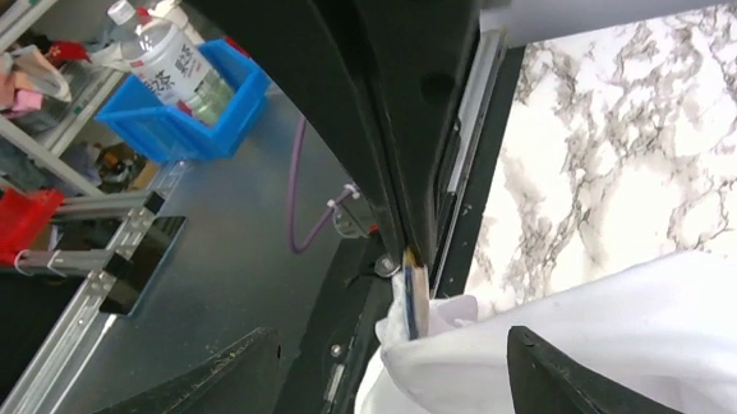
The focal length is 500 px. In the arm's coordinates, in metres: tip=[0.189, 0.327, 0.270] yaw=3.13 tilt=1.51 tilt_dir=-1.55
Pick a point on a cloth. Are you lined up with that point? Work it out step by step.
Cloth: at (710, 339)
Spot straight below the gripper: (413, 362)
Error right in the picture ≈ 0.094 m
Error up in the picture ≈ 0.010 m
Picture right, in the arm's axes = (cos(yaw), sin(yaw)) = (cos(3.13), sin(3.13)) = (-1.000, 0.012)
Picture up, in the arm's axes = (-sin(yaw), cos(yaw)) = (-0.012, -1.000)
Move = error right × picture right + error up × picture up = 0.094 × (-1.000, 0.012) + 0.010 × (-0.012, -1.000) = (-0.094, -0.009) m
Goal = tip + move = (0.189, 0.327) + (-0.094, -0.009) = (0.095, 0.318) m
Distance to move = √((-0.094)² + (-0.009)²) = 0.094 m
Lined up (within 0.02 m)? 0.094 ≥ 0.02, so no
